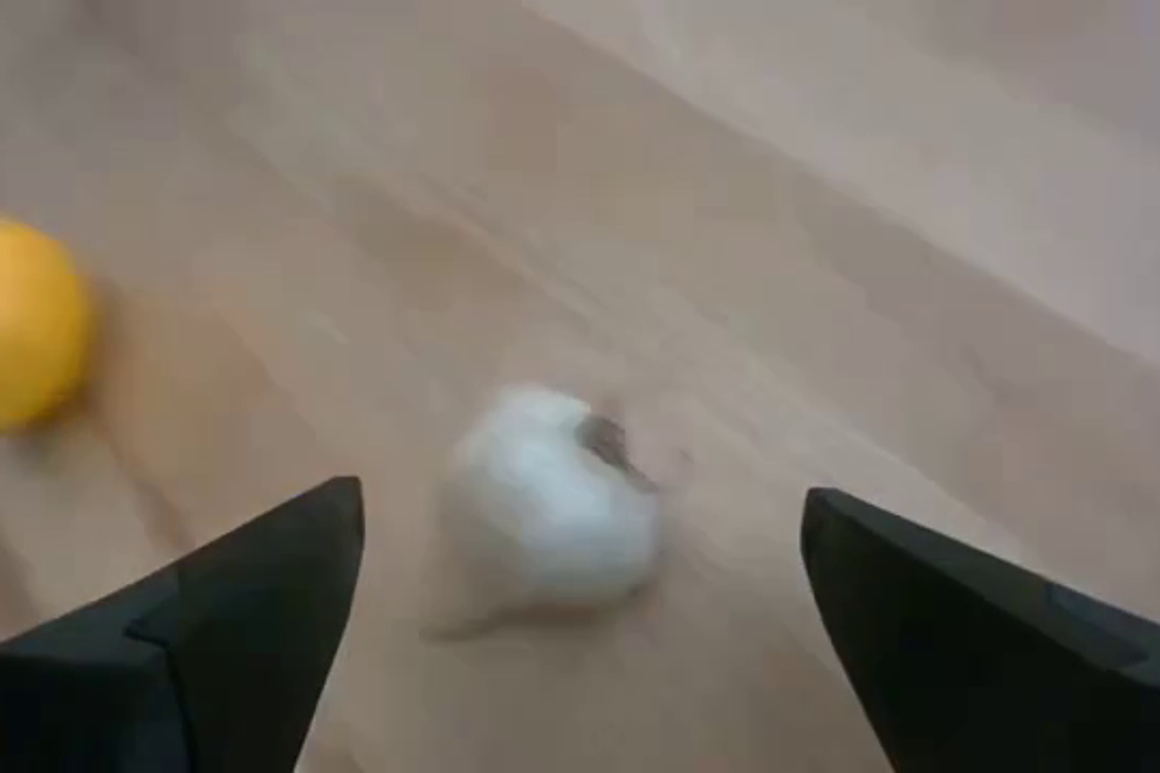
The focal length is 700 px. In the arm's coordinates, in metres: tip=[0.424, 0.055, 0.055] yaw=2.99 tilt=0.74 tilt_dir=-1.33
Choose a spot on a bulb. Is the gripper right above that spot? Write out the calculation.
Bulb: at (548, 518)
Spot straight below the gripper: (643, 533)
Error right in the image ≈ -0.016 m
Error up in the image ≈ 0.003 m
Image right, in the arm's axes = (cos(yaw), sin(yaw)) = (cos(2.99), sin(2.99)) = (-0.989, 0.151)
Image up, in the arm's axes = (-sin(yaw), cos(yaw)) = (-0.151, -0.989)
Move = error right * image right + error up * image up = -0.016 * (-0.989, 0.151) + 0.003 * (-0.151, -0.989) = (0.015, -0.005) m
Target = tip + move = (0.424, 0.055) + (0.015, -0.005) = (0.439, 0.050) m
Length of the move = sqrt(0.015^2 + (-0.005)^2) = 0.016 m
Lined up (within 0.02 m)? 0.016 < 0.02, so yes
